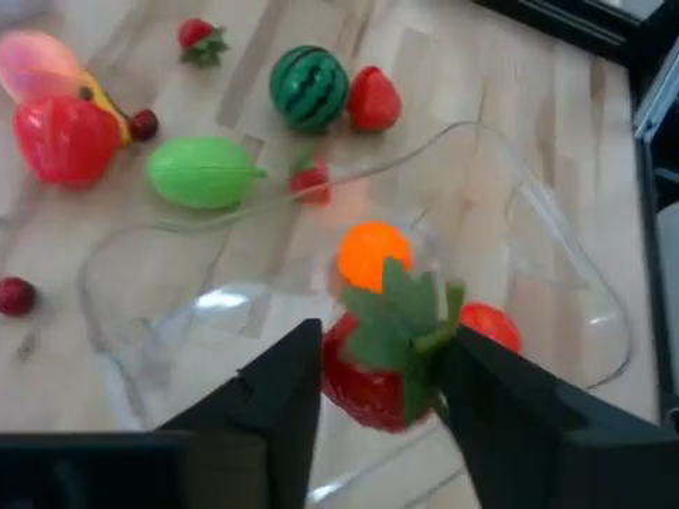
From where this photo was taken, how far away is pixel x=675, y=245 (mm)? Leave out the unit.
1685
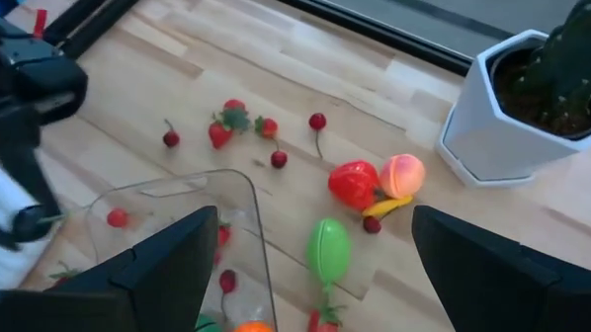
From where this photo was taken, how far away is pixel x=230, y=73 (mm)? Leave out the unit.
504
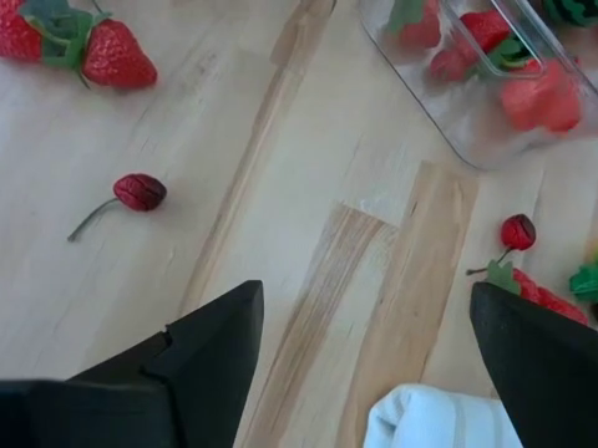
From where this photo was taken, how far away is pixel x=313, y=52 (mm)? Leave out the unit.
251
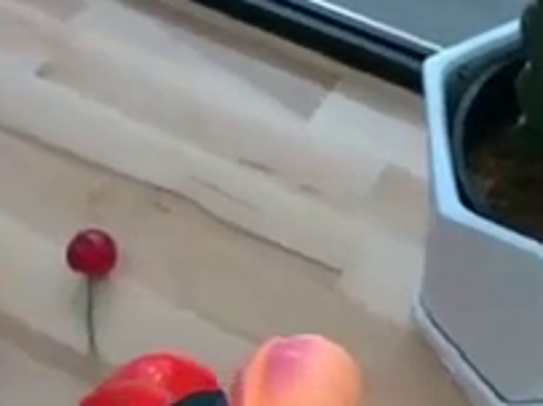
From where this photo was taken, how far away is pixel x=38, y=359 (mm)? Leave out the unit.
438
